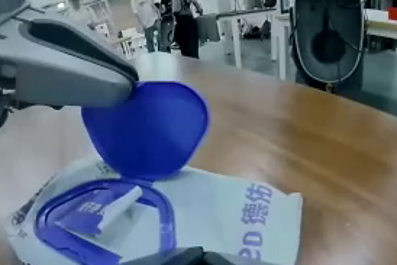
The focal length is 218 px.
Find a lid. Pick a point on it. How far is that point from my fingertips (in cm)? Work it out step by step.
Where the fingertips would meet: at (195, 246), depth ≈ 10.7 cm
Lid: at (147, 124), depth ≈ 15.7 cm
Ahead = object depth - fingertip depth = 15.7 - 10.7 = 5.0 cm
Right of the fingertips ≈ -3.9 cm
Down from the fingertips ≈ -6.8 cm
Total distance = √(ahead² + right² + down²) = √(5.0² + (-3.9)² + (-6.8)²) = 9.3 cm
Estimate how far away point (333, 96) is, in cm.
28.9
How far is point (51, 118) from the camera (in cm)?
42.2
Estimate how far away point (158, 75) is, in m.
0.513
